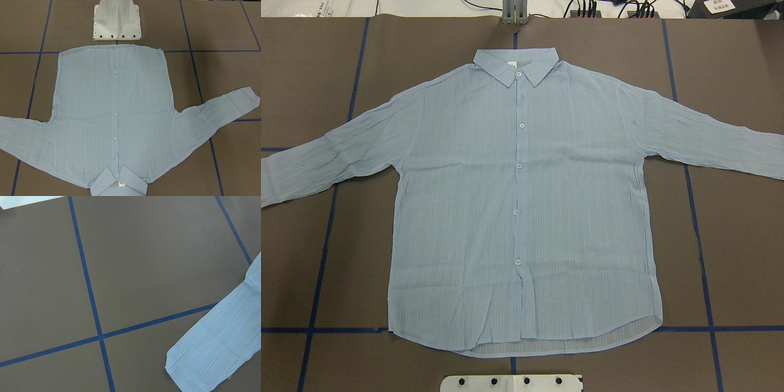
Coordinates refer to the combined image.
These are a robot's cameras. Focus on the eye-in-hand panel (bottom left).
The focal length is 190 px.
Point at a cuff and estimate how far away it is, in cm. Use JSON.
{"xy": [185, 369], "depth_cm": 39.9}
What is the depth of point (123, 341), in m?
0.417
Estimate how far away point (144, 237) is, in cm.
49.6
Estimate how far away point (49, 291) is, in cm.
45.0
